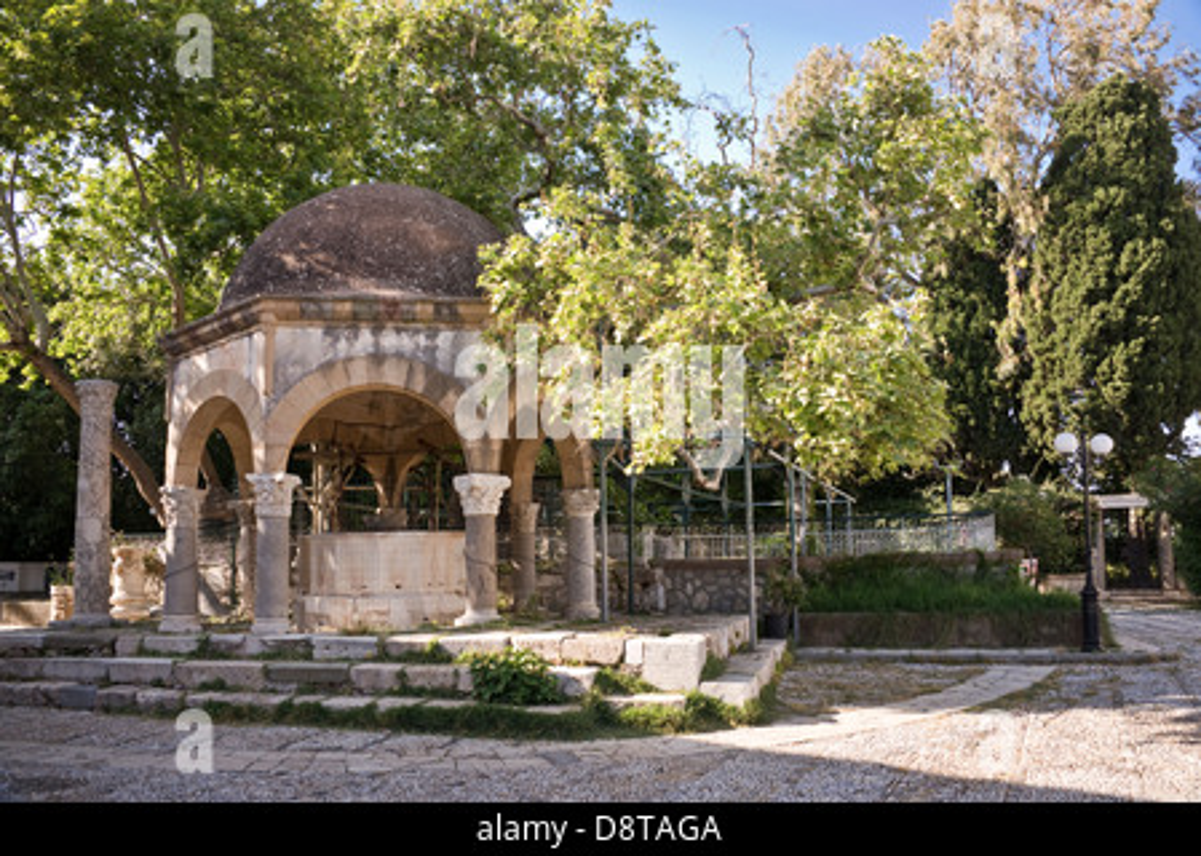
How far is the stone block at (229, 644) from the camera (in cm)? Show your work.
Edges: (204, 643), (249, 643)
Real size ≈ 46.2 cm
Size in the image = 249 - 204 = 45 px
Focal length ≈ 990 px
Distance = focal length × real size / size in the image = 990 × 46.2 / 45 = 1016.4 cm
